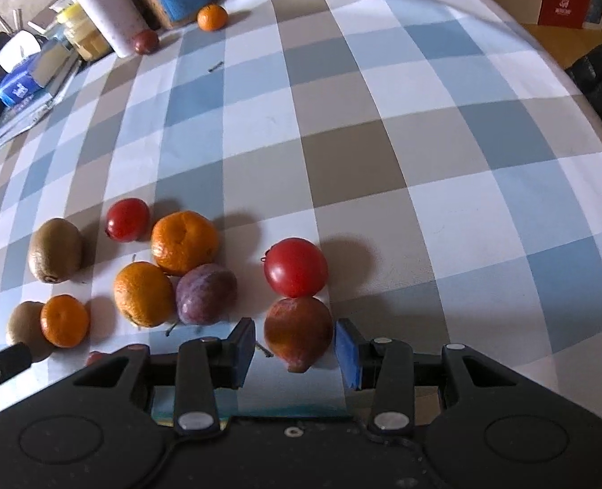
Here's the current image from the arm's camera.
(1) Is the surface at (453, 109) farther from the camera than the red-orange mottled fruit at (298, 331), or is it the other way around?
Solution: The surface at (453, 109).
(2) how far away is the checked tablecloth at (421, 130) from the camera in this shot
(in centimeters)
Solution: Looks like 22.3 cm.
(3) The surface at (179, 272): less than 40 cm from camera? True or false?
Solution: true
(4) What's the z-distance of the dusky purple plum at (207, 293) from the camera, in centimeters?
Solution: Its depth is about 17.9 cm.
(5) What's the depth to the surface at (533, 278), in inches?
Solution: Approximately 6.6 in.
